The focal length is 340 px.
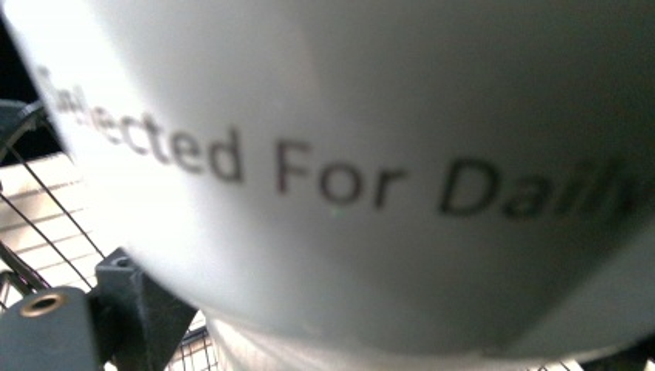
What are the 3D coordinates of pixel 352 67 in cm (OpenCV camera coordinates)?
(0.3, -1.3, 3.8)

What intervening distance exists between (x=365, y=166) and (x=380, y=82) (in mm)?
10

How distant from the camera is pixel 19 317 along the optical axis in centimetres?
6.0

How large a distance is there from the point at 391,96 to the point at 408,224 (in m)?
0.02

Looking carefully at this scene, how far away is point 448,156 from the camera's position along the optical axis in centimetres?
4.1

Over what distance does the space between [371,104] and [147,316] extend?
0.07 metres

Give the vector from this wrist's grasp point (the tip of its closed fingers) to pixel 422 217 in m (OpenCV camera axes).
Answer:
(0.004, -0.002, -0.069)

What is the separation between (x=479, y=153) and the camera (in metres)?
0.04

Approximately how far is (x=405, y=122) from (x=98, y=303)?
0.235ft

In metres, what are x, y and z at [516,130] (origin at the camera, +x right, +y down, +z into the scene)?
(0.022, -0.006, 0.039)

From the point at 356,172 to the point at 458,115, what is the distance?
0.01 meters

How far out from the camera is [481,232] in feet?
0.15

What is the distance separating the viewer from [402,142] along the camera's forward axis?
4.0cm

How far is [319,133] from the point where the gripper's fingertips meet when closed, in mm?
73

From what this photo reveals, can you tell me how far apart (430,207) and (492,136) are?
1.1cm

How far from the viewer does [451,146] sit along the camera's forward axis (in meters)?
0.04

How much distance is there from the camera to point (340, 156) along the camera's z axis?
4.2cm

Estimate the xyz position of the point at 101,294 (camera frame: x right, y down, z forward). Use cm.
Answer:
(-4.7, 2.3, 6.9)

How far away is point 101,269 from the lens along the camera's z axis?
0.07m

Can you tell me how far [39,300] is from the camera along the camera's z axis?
0.07 metres
